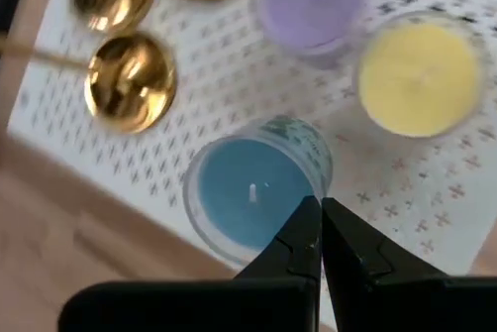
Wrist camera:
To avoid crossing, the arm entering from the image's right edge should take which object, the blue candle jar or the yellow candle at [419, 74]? the yellow candle
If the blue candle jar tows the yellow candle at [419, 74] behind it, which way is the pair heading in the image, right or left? left
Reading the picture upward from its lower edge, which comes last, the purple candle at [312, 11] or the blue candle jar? the purple candle
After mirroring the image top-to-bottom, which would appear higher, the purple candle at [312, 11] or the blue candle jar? the blue candle jar
